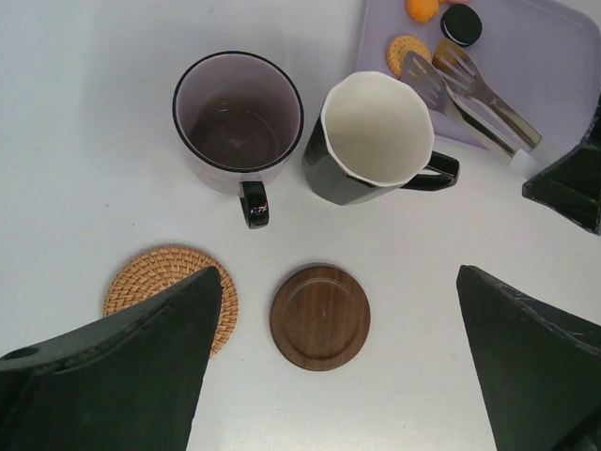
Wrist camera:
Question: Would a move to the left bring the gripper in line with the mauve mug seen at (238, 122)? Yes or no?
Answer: yes

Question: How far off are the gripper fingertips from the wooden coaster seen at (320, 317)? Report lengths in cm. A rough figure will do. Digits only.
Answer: 21

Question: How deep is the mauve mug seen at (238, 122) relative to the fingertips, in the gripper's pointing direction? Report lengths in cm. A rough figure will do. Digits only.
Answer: 22

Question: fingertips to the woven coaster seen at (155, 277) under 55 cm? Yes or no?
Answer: yes

